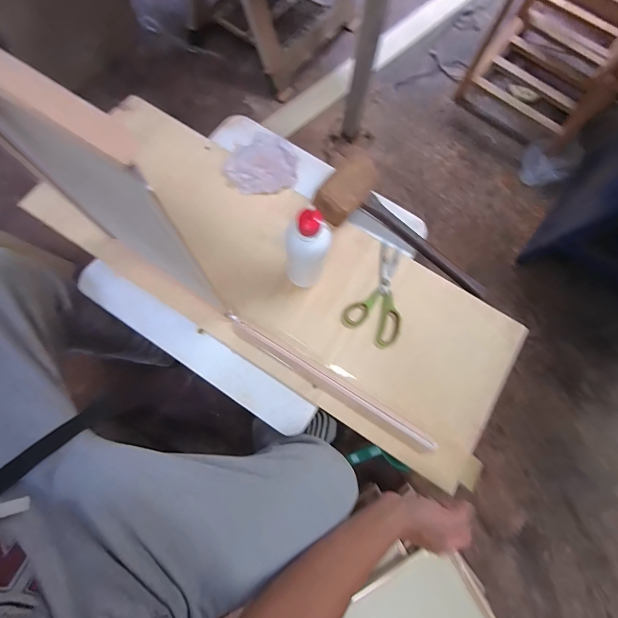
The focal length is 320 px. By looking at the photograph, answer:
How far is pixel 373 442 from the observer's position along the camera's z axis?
533 millimetres

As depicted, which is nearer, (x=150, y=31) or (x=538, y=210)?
(x=538, y=210)

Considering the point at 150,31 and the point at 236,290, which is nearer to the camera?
the point at 236,290

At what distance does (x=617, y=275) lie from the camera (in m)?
0.984

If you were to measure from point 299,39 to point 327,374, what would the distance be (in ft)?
4.639

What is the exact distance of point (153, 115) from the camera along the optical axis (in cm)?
70.1

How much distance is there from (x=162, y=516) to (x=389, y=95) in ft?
5.176

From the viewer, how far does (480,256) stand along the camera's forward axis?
3.749 feet

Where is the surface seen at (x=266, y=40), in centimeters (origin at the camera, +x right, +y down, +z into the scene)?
(-15.8, -99.0, 120.1)

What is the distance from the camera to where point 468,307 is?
0.625m

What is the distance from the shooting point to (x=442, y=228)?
3.893ft

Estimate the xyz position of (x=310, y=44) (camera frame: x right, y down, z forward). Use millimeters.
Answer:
(3, -1089, 1340)

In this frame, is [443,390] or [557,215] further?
[557,215]

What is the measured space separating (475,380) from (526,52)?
5.394ft

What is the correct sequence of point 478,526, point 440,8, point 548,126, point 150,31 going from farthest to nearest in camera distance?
point 440,8 > point 150,31 > point 548,126 > point 478,526

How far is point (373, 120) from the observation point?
51.63 inches

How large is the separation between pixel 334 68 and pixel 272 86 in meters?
0.304

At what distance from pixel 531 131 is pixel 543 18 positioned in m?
0.646

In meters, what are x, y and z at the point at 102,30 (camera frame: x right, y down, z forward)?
(-0.841, -1.130, 1.317)

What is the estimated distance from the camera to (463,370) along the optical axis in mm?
585

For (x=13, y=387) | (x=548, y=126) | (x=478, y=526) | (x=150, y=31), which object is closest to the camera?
(x=13, y=387)

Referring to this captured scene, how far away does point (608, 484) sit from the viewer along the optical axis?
95.4 centimetres

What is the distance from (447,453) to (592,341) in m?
0.852
